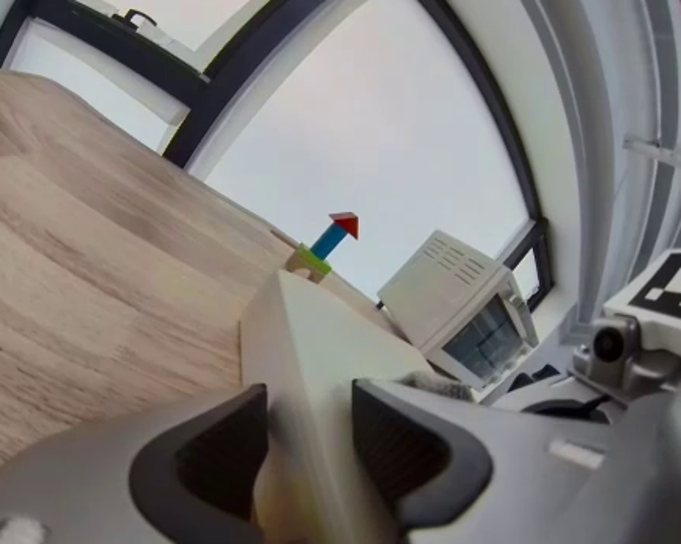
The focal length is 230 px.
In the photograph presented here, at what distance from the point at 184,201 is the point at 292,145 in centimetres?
57.1

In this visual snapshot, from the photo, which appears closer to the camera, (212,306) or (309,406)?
(309,406)

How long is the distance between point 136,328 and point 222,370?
0.193ft

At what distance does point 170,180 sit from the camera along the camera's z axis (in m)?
0.288

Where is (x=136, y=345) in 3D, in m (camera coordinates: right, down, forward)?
(-0.108, 0.040, 0.095)

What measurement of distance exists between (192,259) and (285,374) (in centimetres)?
15.2

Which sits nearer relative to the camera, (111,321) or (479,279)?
(111,321)

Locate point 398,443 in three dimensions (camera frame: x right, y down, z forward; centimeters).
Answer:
(2.0, 5.5, 6.6)

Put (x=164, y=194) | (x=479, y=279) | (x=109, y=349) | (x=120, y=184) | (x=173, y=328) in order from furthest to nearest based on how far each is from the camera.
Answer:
(x=479, y=279) > (x=164, y=194) > (x=120, y=184) > (x=173, y=328) > (x=109, y=349)

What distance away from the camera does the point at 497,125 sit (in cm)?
95.0

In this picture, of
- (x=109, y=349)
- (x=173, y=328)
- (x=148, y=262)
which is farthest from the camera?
(x=148, y=262)

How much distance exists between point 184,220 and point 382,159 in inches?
31.70

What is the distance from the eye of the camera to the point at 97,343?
76 mm

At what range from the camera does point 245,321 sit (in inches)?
6.37

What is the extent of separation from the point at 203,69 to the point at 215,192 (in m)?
0.457

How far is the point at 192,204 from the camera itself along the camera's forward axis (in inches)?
11.16

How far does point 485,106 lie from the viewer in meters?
0.887

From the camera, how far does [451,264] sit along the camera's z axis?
0.534 meters

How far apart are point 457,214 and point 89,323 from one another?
4.236 ft

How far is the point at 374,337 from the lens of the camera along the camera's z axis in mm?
177

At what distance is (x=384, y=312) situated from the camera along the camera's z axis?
2.173 ft

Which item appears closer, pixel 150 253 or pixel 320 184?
pixel 150 253

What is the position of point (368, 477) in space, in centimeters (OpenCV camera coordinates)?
(1.4, 8.3, 7.8)
